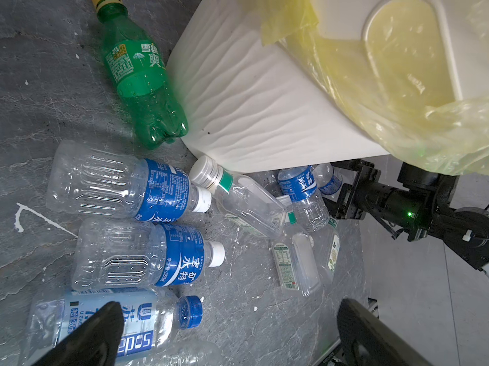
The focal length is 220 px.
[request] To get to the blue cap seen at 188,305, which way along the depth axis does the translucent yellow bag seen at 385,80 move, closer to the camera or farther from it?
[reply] farther
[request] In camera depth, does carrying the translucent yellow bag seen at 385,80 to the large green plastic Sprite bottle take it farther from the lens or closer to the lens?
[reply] farther
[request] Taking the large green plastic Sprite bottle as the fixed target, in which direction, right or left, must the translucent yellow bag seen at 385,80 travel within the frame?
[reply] left
